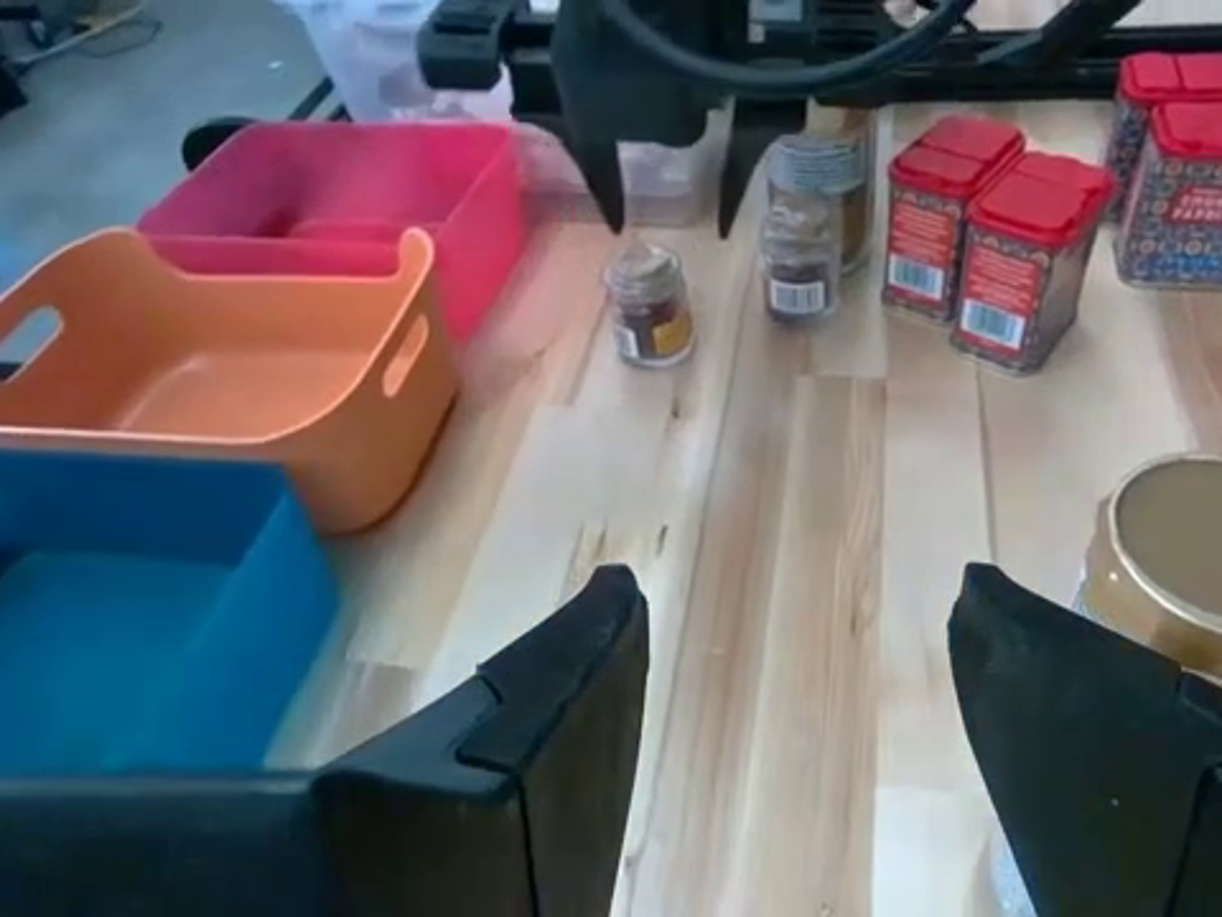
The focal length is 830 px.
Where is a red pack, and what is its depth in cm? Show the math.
Position in the image: (958, 154)
Edges: (893, 307), (972, 119)
Size in pixels = sqrt((972 - 893)**2 + (307 - 119)**2) = 204 px
Actual size ~ 10.1 cm
Distance from the camera = focal length * actual size / size in pixels = 830 * 10.1 / 204 = 41.1 cm
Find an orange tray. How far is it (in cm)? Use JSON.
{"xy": [286, 370], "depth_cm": 45.3}
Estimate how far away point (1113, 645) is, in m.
0.080
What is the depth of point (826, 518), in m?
0.360
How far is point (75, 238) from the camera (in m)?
2.366
